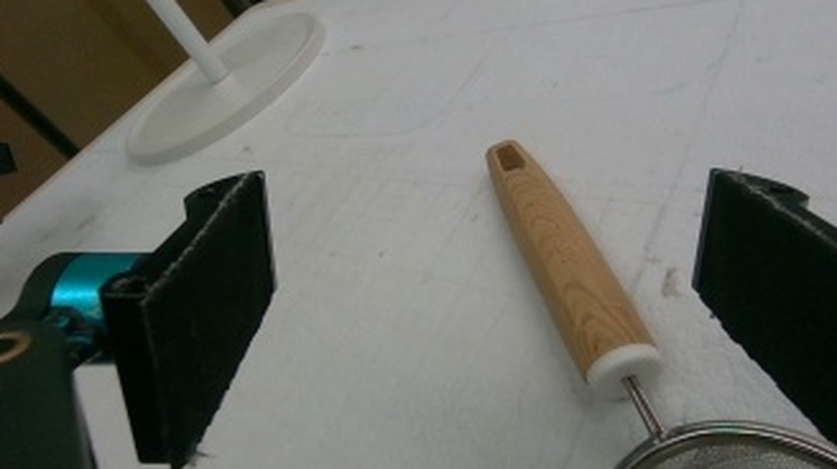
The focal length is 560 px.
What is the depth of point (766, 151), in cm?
18.9
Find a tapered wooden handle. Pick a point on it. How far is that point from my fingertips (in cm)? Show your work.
Where the fingertips would meet: at (469, 222), depth ≈ 11.2 cm
Tapered wooden handle: at (595, 319), depth ≈ 15.1 cm
Ahead = object depth − fingertip depth = 15.1 − 11.2 = 3.9 cm
Right of the fingertips ≈ 3.8 cm
Down from the fingertips ≈ 2.9 cm
Distance = √(ahead² + right² + down²) = √(3.9² + 3.8² + 2.9²) = 6.2 cm
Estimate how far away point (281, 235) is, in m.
0.290
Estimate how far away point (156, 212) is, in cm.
38.2
